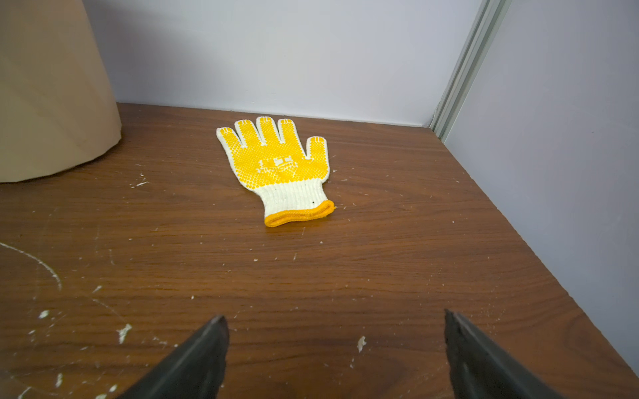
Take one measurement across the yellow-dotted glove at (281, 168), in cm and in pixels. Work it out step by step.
Real span ≈ 12.3 cm
Edge pixels: (237, 177), (328, 160)
Apparent span = √((328 - 237)² + (177 - 160)²) = 93 px
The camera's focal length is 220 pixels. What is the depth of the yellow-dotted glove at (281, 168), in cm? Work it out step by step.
Depth = focal length · real span / apparent span = 220 · 12.3 / 93 = 29.1 cm
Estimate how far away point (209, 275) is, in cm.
18.9
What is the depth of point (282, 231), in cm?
23.1
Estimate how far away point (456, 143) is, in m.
0.446
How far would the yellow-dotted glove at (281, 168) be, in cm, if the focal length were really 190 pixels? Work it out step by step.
Depth = focal length · real span / apparent span = 190 · 12.3 / 93 = 25.1 cm
